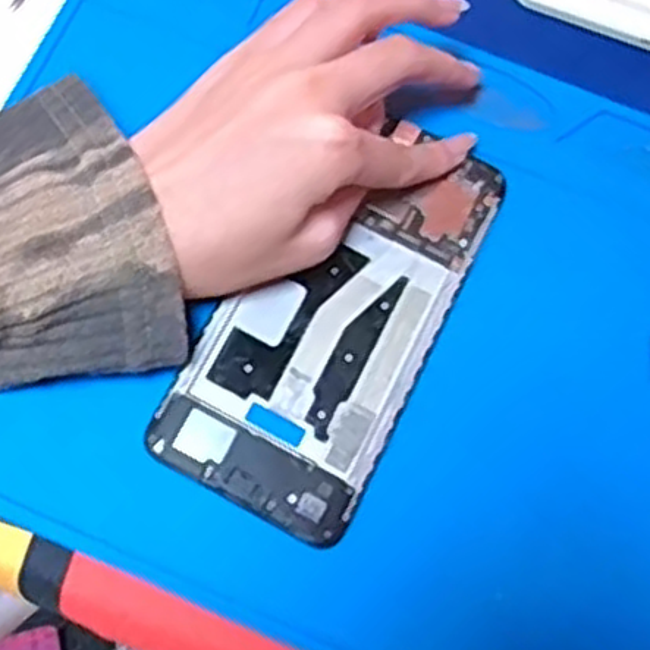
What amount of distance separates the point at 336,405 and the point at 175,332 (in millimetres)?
61

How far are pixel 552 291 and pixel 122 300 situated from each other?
153mm

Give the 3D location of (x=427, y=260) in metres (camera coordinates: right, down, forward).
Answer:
(0.036, -0.023, 0.351)

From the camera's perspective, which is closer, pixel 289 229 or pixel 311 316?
pixel 289 229

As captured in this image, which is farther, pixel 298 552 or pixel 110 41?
pixel 110 41

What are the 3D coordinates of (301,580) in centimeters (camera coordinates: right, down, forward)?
(-0.8, 8.0, 31.5)

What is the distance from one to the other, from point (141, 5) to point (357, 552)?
0.22m

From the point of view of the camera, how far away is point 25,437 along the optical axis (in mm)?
320

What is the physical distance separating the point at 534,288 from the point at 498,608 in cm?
10.8

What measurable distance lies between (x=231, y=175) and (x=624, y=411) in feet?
0.51

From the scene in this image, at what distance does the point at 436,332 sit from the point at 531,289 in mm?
38

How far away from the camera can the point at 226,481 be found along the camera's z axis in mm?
315

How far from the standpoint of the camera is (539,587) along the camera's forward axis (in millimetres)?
325

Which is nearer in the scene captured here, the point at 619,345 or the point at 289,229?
the point at 289,229

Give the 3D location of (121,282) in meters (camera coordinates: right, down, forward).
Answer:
(-0.063, -0.013, 0.297)

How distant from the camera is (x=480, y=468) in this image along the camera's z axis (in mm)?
335

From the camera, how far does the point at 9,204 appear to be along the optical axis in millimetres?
295

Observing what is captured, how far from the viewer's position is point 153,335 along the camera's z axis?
30.5 centimetres

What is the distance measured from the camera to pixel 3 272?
28.7 centimetres

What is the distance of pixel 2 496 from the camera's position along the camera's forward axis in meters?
0.31

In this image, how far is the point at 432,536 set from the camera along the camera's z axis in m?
0.33
